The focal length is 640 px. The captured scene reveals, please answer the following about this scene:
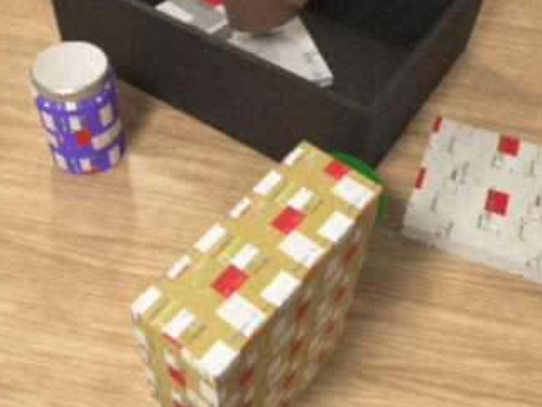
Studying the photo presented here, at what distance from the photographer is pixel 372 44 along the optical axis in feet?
2.614

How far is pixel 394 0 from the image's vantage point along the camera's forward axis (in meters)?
0.808

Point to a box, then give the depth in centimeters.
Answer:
[254, 311], 32.8 centimeters

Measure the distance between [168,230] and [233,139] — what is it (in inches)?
5.30

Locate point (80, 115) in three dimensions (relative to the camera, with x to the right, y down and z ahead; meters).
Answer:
(-0.175, -0.081, 0.580)

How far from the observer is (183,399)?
374 millimetres

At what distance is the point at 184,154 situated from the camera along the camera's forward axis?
2.218 feet

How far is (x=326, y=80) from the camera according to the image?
2.442 ft

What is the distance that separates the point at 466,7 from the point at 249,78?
0.258m

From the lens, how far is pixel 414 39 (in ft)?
2.646

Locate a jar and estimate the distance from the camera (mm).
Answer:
[78, 107], 573 mm

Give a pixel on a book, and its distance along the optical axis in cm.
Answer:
[541, 217], 62.5 cm

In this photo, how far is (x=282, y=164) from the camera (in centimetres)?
38.9

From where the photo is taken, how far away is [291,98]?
1.954 ft

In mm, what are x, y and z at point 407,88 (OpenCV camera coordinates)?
(132, -112, 621)
